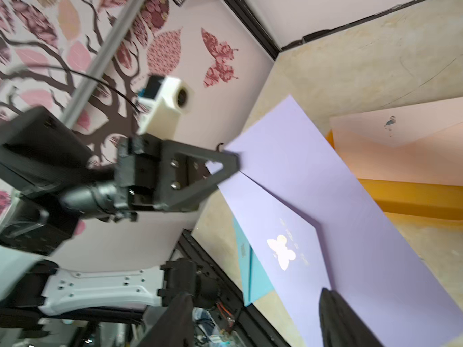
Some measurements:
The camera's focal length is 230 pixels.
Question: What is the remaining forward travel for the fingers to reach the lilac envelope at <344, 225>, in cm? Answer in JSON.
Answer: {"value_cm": 8.9}

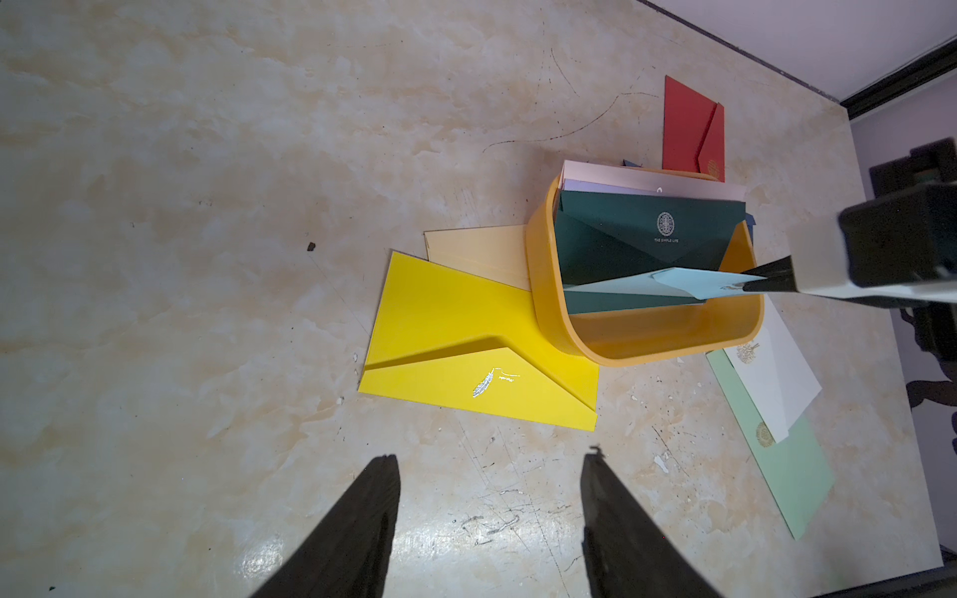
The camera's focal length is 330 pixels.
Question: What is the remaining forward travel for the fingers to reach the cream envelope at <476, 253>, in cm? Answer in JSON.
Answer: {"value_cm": 23.6}

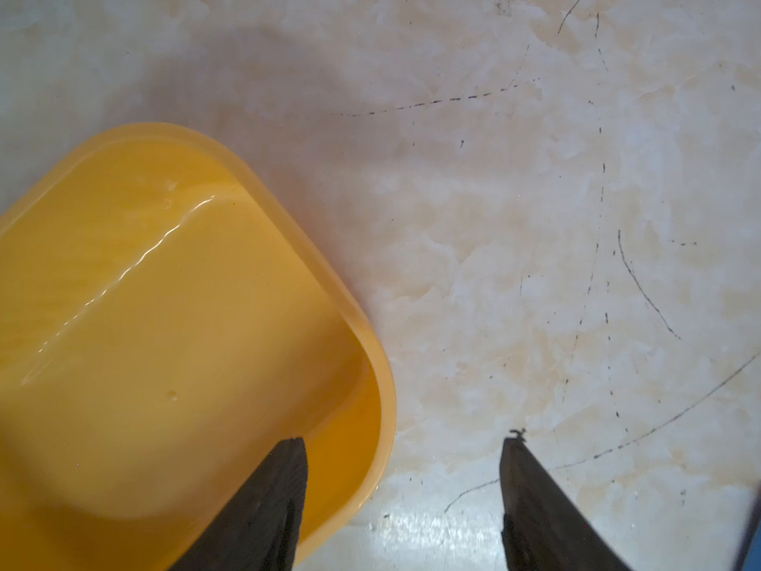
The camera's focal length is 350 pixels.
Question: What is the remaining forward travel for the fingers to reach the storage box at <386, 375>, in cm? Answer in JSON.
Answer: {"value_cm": 3.3}

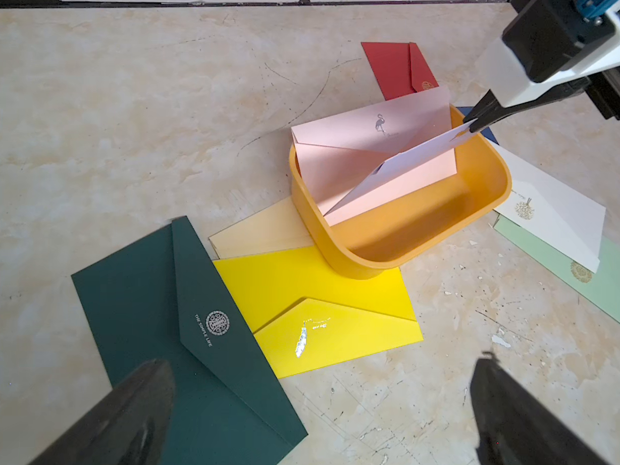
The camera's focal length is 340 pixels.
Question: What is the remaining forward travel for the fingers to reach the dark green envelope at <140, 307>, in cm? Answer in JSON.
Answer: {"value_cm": 16.4}

